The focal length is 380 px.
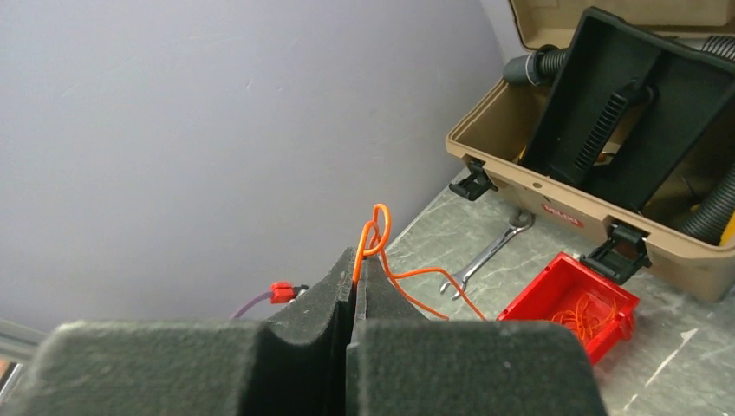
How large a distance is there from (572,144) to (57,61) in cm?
77.6

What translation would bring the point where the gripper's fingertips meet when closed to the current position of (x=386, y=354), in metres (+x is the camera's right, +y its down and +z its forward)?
(0.007, -0.006, -0.118)

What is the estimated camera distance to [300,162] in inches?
28.60

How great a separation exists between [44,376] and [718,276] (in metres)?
0.581

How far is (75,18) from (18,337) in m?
0.508

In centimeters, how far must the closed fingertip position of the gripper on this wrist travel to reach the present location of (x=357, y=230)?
70.8

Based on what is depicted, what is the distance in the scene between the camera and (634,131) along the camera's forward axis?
0.523m

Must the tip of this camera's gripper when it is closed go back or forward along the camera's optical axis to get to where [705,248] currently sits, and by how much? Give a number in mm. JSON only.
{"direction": "forward", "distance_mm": 228}

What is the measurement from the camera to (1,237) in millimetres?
563

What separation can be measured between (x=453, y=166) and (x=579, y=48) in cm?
41.5

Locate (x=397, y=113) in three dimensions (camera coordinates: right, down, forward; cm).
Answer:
(4.8, -19.3, 77.9)

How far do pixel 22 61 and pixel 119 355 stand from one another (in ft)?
2.217

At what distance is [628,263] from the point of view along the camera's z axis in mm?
448

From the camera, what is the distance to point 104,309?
0.671 metres

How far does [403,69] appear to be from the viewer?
0.746 meters

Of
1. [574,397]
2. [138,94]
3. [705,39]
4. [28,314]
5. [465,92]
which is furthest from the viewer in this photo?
[465,92]

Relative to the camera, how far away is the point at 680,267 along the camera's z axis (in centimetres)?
44.9

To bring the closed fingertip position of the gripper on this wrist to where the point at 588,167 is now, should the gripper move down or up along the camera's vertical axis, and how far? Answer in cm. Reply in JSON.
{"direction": "up", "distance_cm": 7.7}

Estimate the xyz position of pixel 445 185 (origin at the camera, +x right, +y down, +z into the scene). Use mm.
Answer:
(175, -50, 920)

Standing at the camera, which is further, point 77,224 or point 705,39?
point 77,224

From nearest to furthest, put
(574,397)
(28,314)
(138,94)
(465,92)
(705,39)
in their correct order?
1. (574,397)
2. (705,39)
3. (138,94)
4. (28,314)
5. (465,92)

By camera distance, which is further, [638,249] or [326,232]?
[326,232]

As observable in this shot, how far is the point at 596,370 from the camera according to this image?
1.692 ft

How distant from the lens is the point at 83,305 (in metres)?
0.653

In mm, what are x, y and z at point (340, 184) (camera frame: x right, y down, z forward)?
(-71, -46, 785)

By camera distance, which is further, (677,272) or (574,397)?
(677,272)

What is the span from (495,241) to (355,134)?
0.344m
